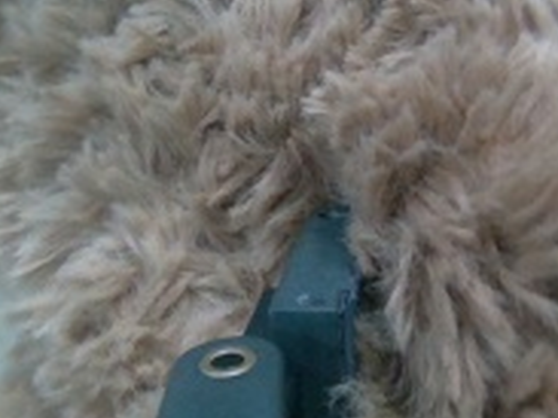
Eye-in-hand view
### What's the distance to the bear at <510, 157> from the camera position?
8 cm

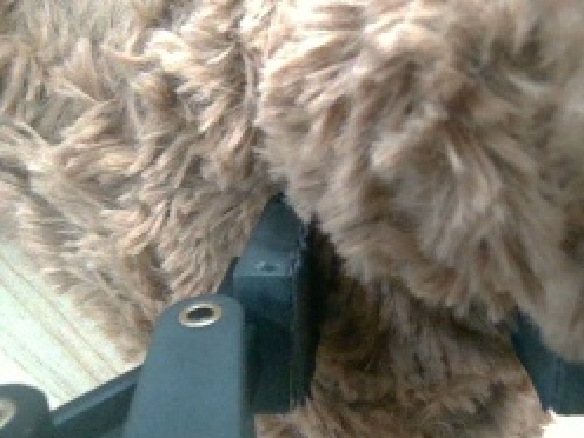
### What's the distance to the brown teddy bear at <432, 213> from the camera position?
7 cm

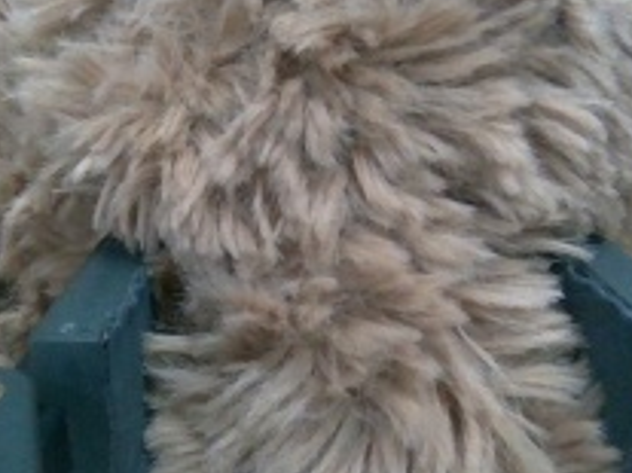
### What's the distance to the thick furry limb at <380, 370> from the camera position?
8 cm

